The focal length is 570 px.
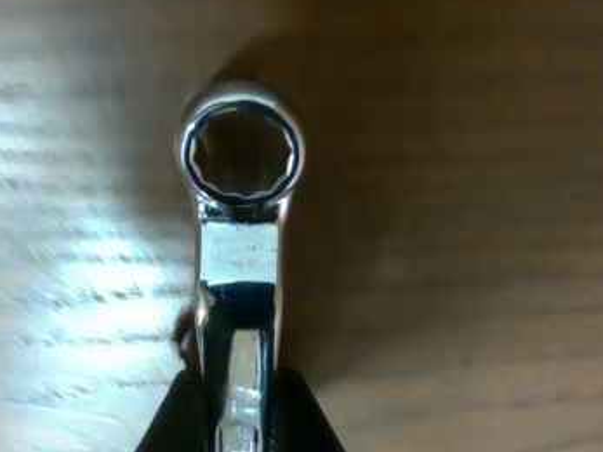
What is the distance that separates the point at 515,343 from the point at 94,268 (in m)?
0.069

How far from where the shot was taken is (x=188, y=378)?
3.51 inches

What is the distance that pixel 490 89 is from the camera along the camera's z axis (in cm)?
7.5

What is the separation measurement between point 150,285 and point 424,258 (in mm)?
42

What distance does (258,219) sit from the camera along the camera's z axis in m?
0.080

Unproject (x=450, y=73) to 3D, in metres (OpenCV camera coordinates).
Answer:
(0.019, -0.019, 0.073)

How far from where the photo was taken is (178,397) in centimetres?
8.1

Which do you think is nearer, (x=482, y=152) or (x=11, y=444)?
(x=482, y=152)

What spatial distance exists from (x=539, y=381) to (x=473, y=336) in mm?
16

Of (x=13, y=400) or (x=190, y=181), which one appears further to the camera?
(x=13, y=400)

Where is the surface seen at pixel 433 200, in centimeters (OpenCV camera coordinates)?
(1.8, -0.4, 8.2)

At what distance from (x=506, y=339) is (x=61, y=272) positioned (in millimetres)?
72

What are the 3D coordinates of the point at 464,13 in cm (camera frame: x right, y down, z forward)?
(1.9, -2.6, 7.0)

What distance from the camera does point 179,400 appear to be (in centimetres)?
8.0

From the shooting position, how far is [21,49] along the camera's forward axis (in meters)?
0.068

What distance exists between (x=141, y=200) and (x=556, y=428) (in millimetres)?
83

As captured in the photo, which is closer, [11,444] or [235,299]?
[235,299]

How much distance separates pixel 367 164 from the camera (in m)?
0.079

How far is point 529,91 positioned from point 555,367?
4.9cm

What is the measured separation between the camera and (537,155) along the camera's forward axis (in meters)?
0.080

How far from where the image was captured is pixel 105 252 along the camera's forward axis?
84 millimetres
